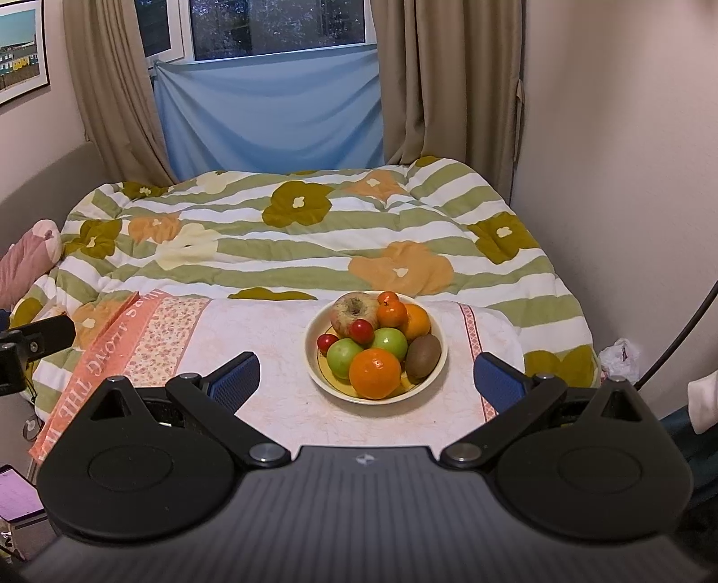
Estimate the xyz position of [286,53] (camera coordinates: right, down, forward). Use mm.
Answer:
(-355, -1031, 1281)

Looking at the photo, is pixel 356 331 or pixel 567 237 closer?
pixel 356 331

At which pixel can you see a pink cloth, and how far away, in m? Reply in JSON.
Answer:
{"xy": [278, 404], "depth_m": 0.411}

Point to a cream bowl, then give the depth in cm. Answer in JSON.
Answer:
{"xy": [314, 359], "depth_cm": 45.6}

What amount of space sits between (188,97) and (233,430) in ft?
5.903

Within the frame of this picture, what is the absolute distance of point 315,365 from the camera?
0.443 meters

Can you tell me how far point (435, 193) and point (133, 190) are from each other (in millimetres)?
1386

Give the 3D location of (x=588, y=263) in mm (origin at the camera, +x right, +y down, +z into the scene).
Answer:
(756, -41, 940)

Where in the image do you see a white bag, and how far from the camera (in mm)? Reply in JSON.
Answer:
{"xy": [622, 354], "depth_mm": 700}

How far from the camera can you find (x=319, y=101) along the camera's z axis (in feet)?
4.703

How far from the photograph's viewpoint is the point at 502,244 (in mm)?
952

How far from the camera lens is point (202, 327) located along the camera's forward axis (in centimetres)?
51.7

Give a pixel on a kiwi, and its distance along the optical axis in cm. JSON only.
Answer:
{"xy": [423, 354], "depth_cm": 41.7}

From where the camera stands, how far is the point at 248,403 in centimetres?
40.9

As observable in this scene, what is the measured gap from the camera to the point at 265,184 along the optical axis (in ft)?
4.063

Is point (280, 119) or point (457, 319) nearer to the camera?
point (457, 319)

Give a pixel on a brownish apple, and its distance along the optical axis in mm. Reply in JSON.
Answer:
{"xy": [352, 310], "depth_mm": 458}

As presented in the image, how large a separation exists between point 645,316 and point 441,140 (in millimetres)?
1015

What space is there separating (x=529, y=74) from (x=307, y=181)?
1054mm

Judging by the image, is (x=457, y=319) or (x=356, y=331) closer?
(x=356, y=331)

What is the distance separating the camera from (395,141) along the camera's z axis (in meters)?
1.387

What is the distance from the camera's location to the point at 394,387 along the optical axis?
1.226ft
